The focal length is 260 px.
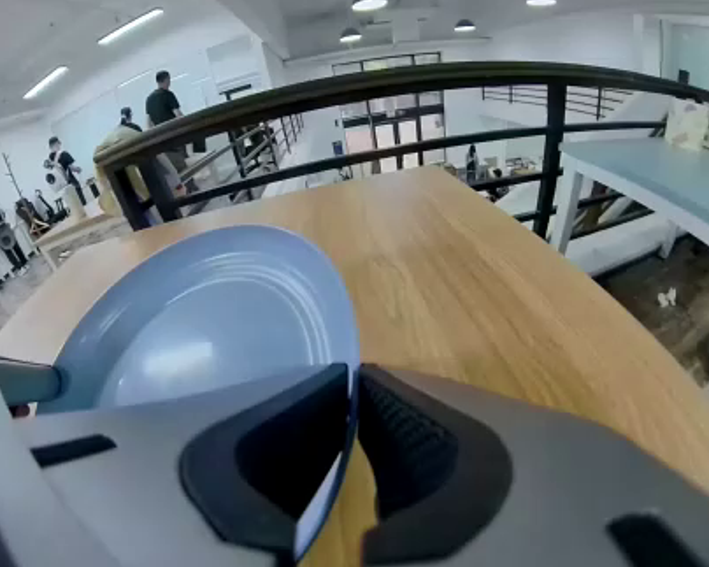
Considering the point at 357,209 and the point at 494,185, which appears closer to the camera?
the point at 357,209

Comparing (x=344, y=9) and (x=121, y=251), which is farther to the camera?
(x=344, y=9)

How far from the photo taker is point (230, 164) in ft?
5.850

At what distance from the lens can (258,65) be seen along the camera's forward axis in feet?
11.017

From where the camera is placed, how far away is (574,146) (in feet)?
2.076

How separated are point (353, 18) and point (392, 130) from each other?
275.0 centimetres

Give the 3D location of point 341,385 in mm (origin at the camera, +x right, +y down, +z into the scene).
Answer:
(-5, 40, 102)

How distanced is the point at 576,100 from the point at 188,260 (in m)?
6.208

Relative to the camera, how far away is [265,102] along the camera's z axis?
56.7 centimetres

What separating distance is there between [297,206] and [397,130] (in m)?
6.371

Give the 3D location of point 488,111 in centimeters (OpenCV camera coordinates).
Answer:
(331.5, -407.6, 514.9)

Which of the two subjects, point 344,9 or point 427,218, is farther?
point 344,9

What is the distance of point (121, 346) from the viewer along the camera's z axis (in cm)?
18.2

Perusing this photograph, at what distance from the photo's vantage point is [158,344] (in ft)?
0.597

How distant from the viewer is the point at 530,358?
20.7 centimetres

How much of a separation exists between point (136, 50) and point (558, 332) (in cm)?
608.1

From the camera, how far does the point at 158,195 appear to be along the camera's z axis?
0.701 m

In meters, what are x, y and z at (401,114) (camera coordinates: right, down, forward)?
(1.162, -4.106, 5.607)

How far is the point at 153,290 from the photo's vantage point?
0.655ft

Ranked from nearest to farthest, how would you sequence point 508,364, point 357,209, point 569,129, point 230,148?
point 508,364 < point 357,209 < point 569,129 < point 230,148

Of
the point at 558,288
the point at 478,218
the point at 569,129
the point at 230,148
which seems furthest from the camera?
the point at 230,148

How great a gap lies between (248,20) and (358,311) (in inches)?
157.11

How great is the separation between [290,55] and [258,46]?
1.643 meters
